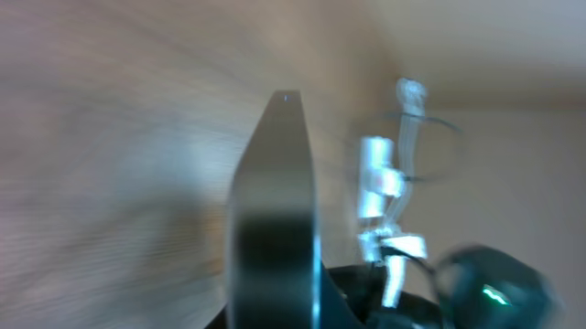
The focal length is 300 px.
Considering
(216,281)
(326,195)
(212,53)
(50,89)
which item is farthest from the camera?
(326,195)

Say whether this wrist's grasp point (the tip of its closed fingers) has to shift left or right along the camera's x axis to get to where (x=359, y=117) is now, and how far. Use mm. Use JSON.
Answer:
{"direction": "right", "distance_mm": 109}

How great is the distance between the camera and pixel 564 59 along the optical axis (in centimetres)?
55.1

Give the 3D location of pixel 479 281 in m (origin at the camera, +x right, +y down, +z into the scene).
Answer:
(0.159, 0.100, 0.252)

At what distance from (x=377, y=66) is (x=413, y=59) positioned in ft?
0.560

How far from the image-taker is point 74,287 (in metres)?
0.153

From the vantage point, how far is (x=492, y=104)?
80.5cm

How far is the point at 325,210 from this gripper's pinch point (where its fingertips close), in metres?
0.323

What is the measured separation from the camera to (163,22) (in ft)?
0.585

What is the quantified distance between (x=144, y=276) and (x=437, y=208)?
0.873 metres

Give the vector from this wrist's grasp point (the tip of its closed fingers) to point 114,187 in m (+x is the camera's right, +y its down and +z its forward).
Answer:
(-0.099, -0.021, 0.070)

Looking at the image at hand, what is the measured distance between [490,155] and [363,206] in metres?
0.509

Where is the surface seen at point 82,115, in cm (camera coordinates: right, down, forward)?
(-10.6, -2.5, 14.7)

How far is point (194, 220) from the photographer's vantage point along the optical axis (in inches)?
8.53

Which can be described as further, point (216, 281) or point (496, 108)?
point (496, 108)

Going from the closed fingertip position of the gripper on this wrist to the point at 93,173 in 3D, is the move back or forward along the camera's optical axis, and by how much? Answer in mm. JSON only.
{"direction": "forward", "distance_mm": 59}

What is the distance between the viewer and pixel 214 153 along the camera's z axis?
22.6 centimetres

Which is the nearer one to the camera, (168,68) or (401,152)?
(168,68)

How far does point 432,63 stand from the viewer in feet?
2.149

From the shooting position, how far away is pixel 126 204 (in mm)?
172

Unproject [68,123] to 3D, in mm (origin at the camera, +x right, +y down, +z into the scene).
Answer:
(-109, -20, 143)

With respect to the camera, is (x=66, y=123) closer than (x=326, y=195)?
Yes

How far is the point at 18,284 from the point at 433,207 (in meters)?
0.935

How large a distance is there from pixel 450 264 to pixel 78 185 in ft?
1.012

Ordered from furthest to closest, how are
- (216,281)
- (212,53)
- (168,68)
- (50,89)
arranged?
1. (216,281)
2. (212,53)
3. (168,68)
4. (50,89)

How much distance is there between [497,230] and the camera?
800mm

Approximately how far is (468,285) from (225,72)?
27.3 centimetres
